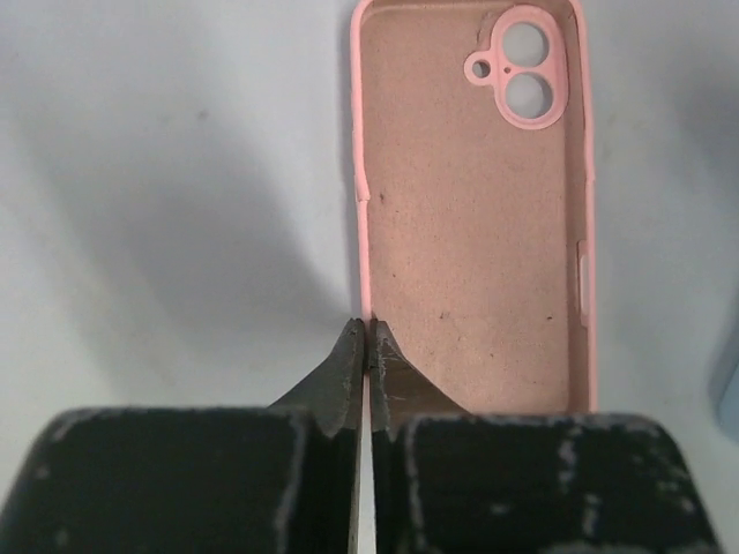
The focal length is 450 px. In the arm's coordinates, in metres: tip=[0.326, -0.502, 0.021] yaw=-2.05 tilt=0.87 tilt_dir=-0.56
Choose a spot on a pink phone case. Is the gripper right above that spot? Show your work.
Pink phone case: pixel (467, 230)
Spot straight below the gripper: (366, 332)
Gap right in the image ≈ 0.035 m
Gap up in the image ≈ 0.034 m
Image right, in the arm's axes = (cos(yaw), sin(yaw)) = (cos(-2.05), sin(-2.05)) = (-0.461, -0.887)
Image up, in the arm's axes = (-sin(yaw), cos(yaw)) = (0.887, -0.461)
Move = gap right × image right + gap up × image up = 0.035 × (-0.461, -0.887) + 0.034 × (0.887, -0.461) = (0.014, -0.047) m
Target = tip + move = (0.326, -0.502) + (0.014, -0.047) = (0.340, -0.549) m
Distance to move = √(0.014² + (-0.047)²) = 0.049 m
Lined up (within 0.02 m)? 0.049 ≥ 0.02, so no
